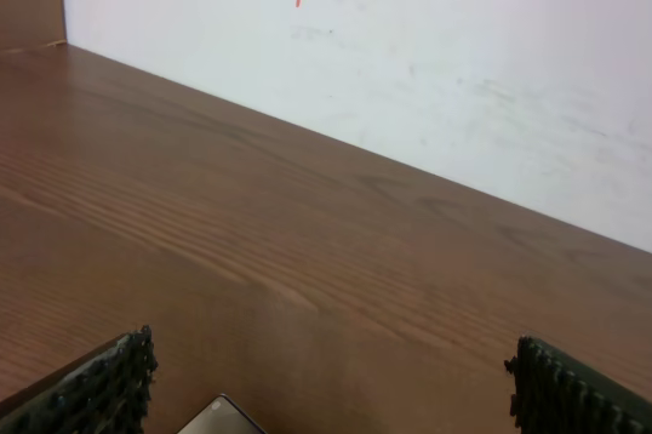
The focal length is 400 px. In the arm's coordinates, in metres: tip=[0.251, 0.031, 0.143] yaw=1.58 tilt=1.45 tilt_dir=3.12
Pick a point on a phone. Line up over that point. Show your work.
Phone: pixel (221, 420)
Going straight down, the gripper lands: below the image
Gap right in the image ~ -0.024 m
Gap up in the image ~ 0.061 m
Image right, in the arm's axes = (cos(yaw), sin(yaw)) = (cos(1.58), sin(1.58)) = (-0.009, 1.000)
Image up, in the arm's axes = (-sin(yaw), cos(yaw)) = (-1.000, -0.009)
Move = gap right * image right + gap up * image up = -0.024 * (-0.009, 1.000) + 0.061 * (-1.000, -0.009) = (-0.061, -0.025) m
New position = tip + move = (0.251, 0.031) + (-0.061, -0.025) = (0.190, 0.006) m
Distance to move = sqrt((-0.061)**2 + (-0.025)**2) = 0.066 m
Already lined up (within 0.02 m)? 0.066 >= 0.02, so no
